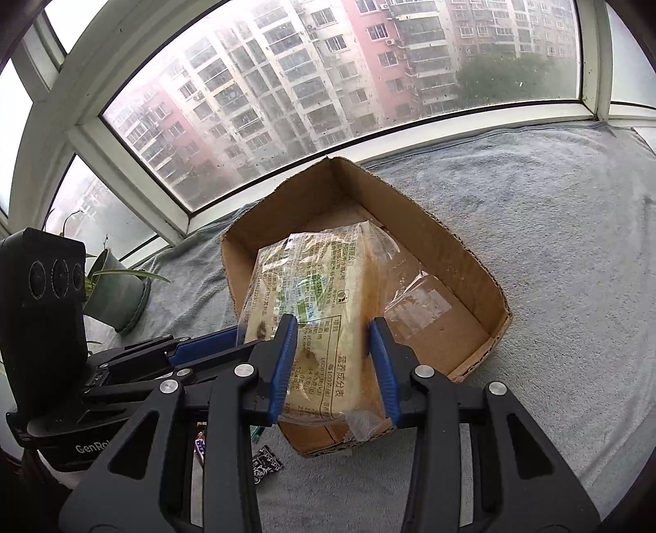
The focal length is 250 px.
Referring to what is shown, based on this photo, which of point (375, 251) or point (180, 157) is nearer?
point (375, 251)

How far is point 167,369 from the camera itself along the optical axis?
12.3cm

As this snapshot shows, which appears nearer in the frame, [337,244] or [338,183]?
[337,244]

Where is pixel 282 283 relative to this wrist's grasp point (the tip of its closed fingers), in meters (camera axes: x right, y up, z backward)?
(-0.028, 0.023, -0.013)

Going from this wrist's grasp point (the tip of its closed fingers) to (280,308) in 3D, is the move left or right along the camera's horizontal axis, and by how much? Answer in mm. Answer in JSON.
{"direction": "left", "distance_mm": 28}

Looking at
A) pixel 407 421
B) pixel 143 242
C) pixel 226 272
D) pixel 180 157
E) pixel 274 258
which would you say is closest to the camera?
pixel 407 421

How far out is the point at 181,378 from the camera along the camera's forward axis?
3.39 inches

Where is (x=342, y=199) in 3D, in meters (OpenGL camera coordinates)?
(0.017, 0.075, -0.315)

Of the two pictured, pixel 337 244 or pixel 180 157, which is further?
pixel 180 157

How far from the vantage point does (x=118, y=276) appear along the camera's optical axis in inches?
13.87

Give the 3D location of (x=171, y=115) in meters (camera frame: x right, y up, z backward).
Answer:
(-0.239, 0.218, -0.281)

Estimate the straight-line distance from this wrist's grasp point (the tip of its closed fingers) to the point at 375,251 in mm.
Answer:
47

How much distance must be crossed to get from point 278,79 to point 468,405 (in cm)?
37.2

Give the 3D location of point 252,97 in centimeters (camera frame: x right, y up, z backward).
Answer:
(-10.7, 22.4, -28.9)

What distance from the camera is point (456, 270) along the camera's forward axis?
17.8cm

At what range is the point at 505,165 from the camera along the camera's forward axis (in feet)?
0.827

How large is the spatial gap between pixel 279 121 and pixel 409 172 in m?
0.199

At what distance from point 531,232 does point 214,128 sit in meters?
0.433

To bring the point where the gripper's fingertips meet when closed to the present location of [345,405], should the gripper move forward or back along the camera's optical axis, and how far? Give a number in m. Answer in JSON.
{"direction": "back", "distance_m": 0.030}

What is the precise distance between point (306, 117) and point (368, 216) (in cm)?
17.8

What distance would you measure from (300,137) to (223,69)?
6.26 inches

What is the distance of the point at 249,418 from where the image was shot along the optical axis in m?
0.063

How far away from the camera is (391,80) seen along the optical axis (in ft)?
0.915

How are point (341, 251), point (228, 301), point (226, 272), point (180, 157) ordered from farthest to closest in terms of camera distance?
point (180, 157) → point (228, 301) → point (226, 272) → point (341, 251)

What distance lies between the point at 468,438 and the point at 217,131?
0.469 meters

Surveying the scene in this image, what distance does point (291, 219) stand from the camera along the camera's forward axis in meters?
0.310

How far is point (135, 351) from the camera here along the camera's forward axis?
0.127 m
